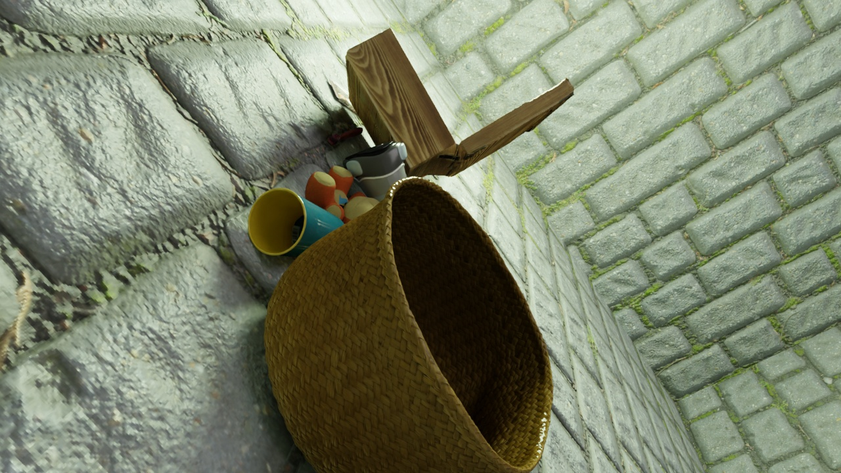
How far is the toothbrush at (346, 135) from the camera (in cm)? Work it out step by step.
Edges: (328, 143), (361, 127)
True size across the view: about 7.1 cm
Apparent size = sqrt((361 - 328)^2 + (143 - 127)^2) = 37 px
Focal length: about 600 px
Depth = focal length * true size / apparent size = 600 * 7.1 / 37 = 115.1 cm
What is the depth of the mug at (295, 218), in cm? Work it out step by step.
Edges: (248, 222), (343, 222)
True size across the view: about 11.7 cm
Apparent size = 343 - 248 = 95 px
Depth = focal length * true size / apparent size = 600 * 11.7 / 95 = 73.9 cm
